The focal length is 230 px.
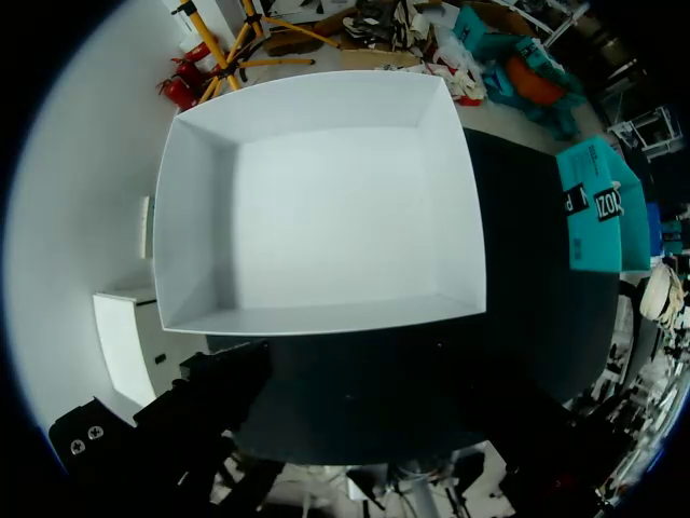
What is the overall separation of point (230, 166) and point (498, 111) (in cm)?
173.6

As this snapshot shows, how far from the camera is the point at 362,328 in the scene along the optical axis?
212mm

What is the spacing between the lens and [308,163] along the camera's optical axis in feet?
1.105

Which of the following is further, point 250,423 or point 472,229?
point 250,423

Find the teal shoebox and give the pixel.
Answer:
[598,210]

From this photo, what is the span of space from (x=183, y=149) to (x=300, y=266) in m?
0.264

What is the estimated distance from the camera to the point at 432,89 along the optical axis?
8.78 inches

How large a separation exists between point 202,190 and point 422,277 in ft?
1.259

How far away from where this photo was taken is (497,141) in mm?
343

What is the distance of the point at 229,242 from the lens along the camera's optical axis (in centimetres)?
33.8

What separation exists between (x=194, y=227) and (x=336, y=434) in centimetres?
43.9

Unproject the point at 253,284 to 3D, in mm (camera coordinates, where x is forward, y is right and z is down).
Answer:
(340, -155, 31)

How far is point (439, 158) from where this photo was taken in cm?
27.5

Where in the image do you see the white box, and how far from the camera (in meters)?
(325, 205), 0.339 meters

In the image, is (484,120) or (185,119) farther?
(484,120)

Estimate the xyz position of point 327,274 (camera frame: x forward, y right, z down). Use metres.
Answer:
(0.341, -0.036, 0.014)

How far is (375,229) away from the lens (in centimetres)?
34.0

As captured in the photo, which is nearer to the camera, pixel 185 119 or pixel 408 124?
pixel 185 119

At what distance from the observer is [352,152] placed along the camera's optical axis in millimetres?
337
